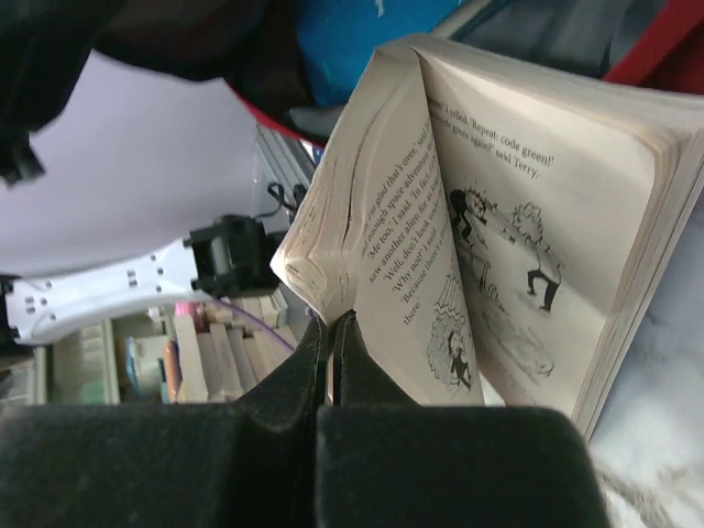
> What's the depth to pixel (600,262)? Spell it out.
Fifteen centimetres
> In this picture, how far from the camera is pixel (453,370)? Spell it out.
Twenty-one centimetres
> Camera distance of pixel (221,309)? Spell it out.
Sixty-nine centimetres
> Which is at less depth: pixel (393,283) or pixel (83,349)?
Pixel (393,283)
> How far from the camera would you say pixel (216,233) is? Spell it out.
Forty-five centimetres
